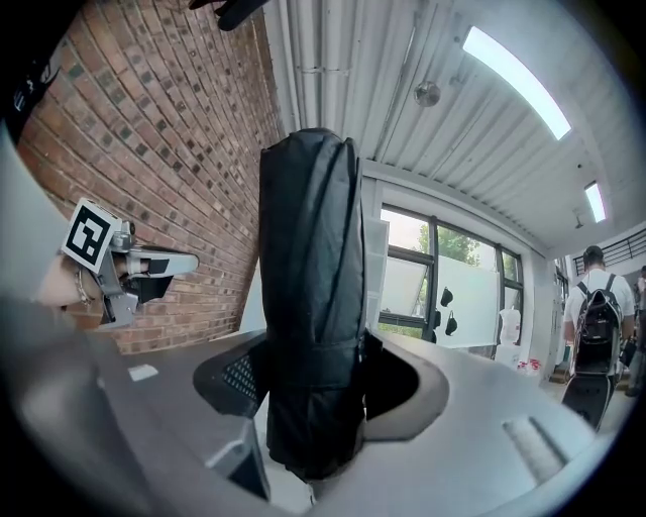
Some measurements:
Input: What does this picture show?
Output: It shows a wide-angle view from a gripper holding a black, fabric-covered object upright in an indoor room.
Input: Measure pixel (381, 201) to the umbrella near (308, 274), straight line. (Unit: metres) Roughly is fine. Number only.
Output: 1.9
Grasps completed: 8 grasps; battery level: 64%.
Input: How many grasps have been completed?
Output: 8 grasps
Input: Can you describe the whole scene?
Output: A gripper holds a tall black fabric object in front of a wide-angle camera. A brick wall stands on the left, along with another gripper device bearing a black-and-white square marker, and there are windows with greenery outside. On the right, a person with a backpack is seen from behind under a white ceiling with bright lights.
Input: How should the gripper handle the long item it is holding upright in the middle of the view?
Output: Grip it firmly but gently around its sides so the fabric isn't crushed and it doesn't slip.
